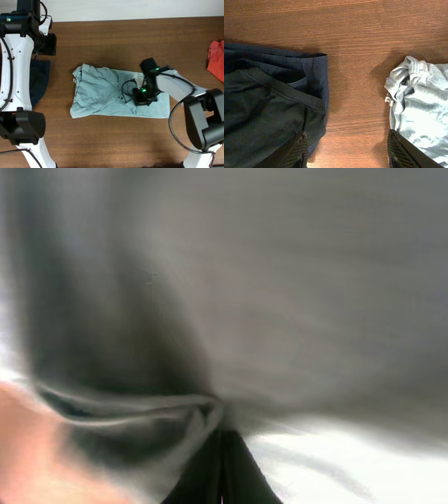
[request] Which way is the dark navy garment seen at (x=250, y=107) from the fingertips, left or right, and how far?
A) right 179 mm B) left 179 mm
[reply] B
[request] How much more must the gripper move forward for its fingers to be level with the dark navy garment seen at (x=250, y=107)?
A) 156 mm B) 294 mm
[reply] A
